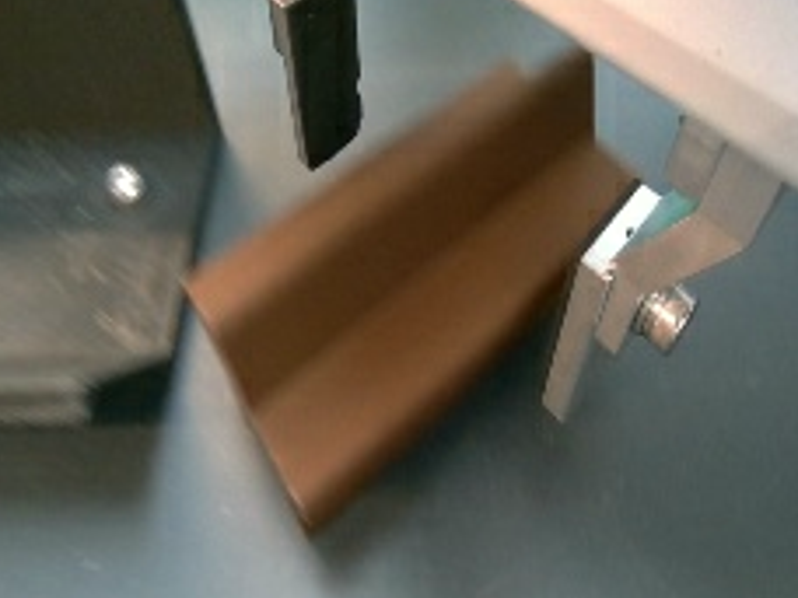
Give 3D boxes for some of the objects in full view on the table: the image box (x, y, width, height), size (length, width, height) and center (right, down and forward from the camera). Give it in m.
1. brown plastic profile: [189, 56, 445, 472], [0.098, 0.046, 0.050], [0.008, 0.001, 0.134] m

